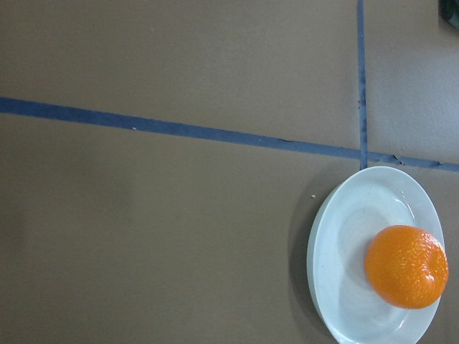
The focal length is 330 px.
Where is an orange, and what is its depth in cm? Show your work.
Position in the image: (407, 267)
Edge pixels: (398, 307), (414, 227)
Span in the image = √((414 − 398)² + (307 − 227)²) = 82 px
Physical span ≈ 7.8 cm
Depth = focal length × physical span / span in the image = 330 × 7.8 / 82 = 31.4 cm
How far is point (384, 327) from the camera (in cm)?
34.6
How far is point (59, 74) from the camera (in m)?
0.229
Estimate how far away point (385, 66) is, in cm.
37.8
